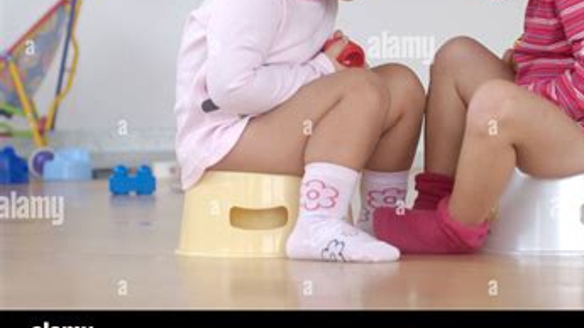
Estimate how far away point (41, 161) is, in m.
3.521
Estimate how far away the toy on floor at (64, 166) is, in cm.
346.9
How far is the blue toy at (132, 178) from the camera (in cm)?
294.7
